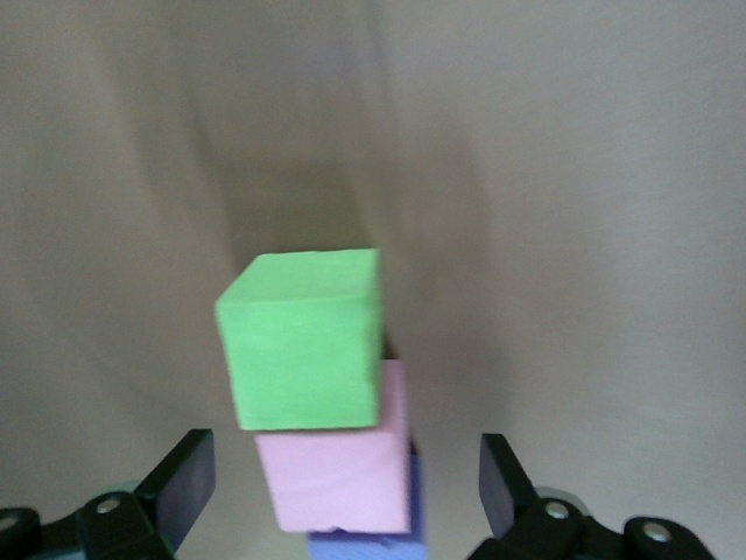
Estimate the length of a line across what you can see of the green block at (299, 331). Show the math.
Actual size: about 8.1 cm
Edges: (295, 254), (304, 428)
Size in pixels = sqrt((304 - 295)^2 + (428 - 254)^2) = 174 px
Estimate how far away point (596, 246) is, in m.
0.199
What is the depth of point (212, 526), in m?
0.338
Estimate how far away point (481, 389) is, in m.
0.240
